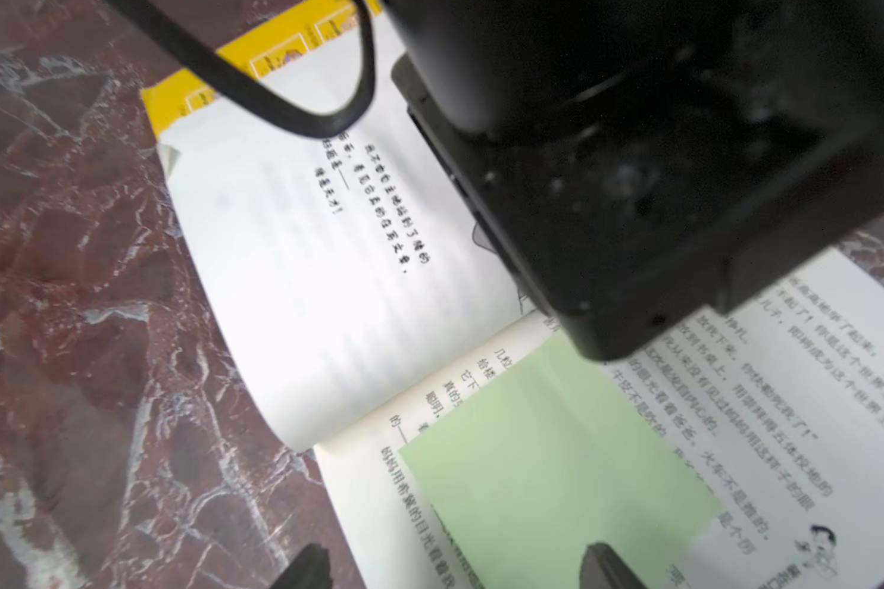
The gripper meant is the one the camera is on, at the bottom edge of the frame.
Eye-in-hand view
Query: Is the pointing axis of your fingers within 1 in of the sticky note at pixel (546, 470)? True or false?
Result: False
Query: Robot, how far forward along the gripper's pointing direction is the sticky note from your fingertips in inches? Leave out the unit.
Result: 1.8
